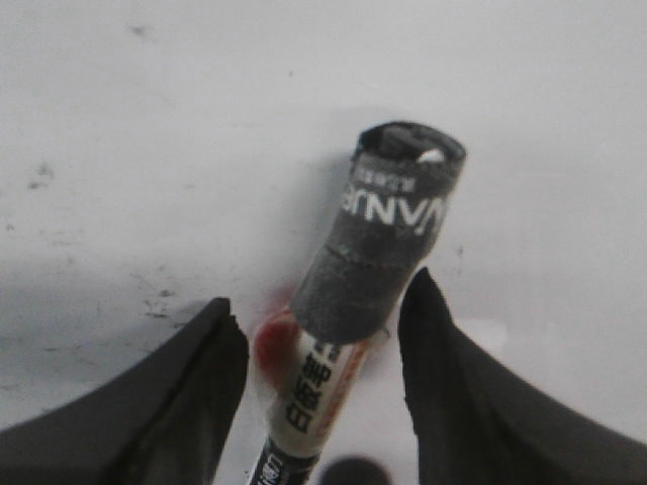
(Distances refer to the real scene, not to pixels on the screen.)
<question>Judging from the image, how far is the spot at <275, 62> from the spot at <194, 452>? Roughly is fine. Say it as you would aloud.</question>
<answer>Three inches</answer>
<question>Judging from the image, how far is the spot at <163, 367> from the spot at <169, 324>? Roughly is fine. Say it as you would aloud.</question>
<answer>Two inches</answer>
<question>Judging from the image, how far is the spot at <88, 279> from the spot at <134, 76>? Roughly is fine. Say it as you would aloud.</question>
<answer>Two inches</answer>
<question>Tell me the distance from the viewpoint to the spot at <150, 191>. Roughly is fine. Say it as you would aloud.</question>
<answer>Five inches</answer>
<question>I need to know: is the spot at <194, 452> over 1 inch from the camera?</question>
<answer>Yes</answer>
